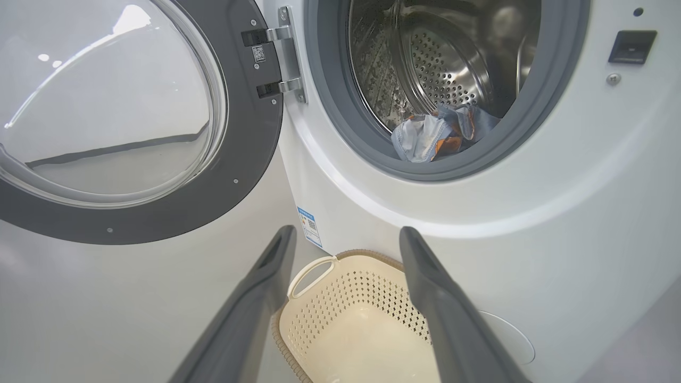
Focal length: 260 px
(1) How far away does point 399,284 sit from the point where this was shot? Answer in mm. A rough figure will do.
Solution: That's 477 mm.
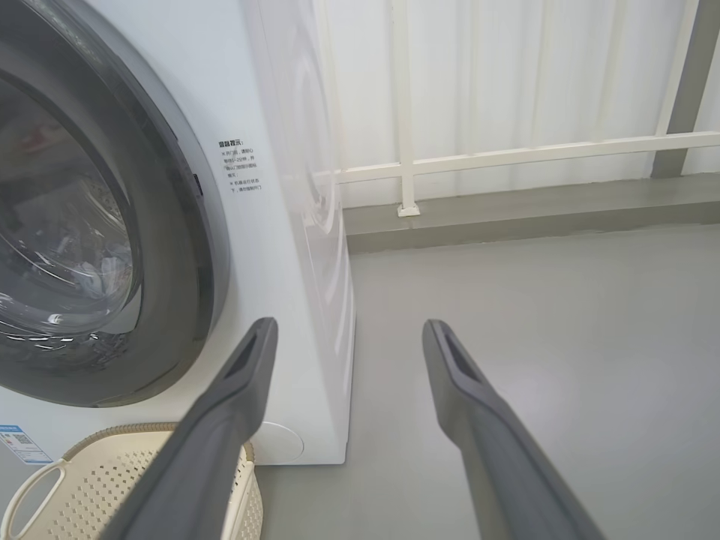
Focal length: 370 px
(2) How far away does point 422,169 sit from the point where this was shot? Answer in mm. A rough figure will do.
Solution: That's 1291 mm.
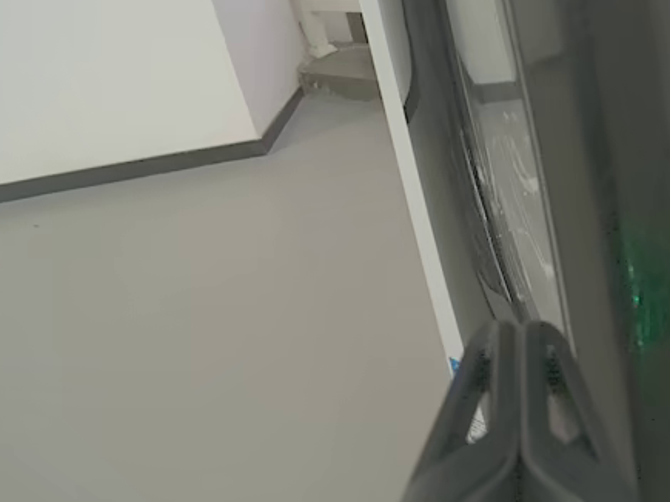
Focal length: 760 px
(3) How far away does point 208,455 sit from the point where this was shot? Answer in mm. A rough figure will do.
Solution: That's 949 mm.
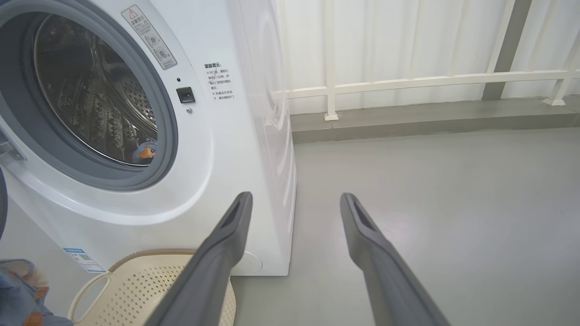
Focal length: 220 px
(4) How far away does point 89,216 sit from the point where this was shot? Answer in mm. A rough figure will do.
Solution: That's 483 mm.
